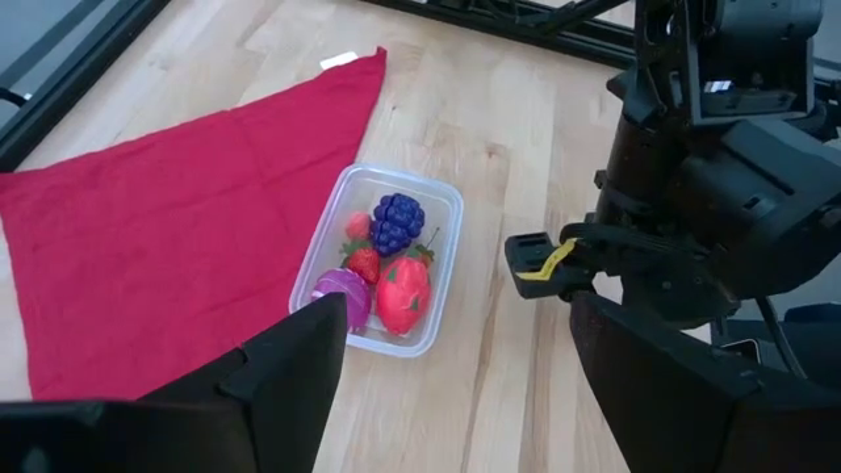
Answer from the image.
Input: If the fingers spread to 0.062m, is the strawberry at (363, 258) too wide for them?
Output: no
Input: how far and which way, in camera directions (left/right, up/down, forward/back), is the strawberry at (363, 258) from the ball at (339, 280)?
Output: 0.016m right; 0.017m up; 0.031m forward
